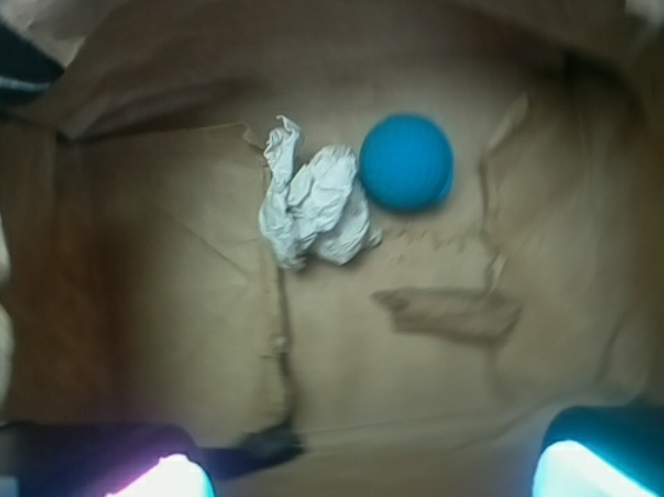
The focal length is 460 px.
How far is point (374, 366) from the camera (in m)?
0.226
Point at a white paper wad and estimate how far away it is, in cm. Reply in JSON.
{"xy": [308, 209], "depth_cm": 17.3}
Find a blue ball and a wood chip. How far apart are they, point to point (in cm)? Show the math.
Blue ball: pixel (406, 162), depth ≈ 18.1 cm
Wood chip: pixel (449, 312), depth ≈ 20.5 cm
Offset in the image plane ≈ 6.5 cm
Depth offset = 20.5 - 18.1 = 2.4 cm
Distance = sqrt(offset in the image plane^2 + depth offset^2) = sqrt(6.5^2 + 2.4^2) = 6.9 cm
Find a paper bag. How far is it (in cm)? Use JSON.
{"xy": [60, 298], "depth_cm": 20.4}
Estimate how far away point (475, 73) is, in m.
0.210
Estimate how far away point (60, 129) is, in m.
0.184
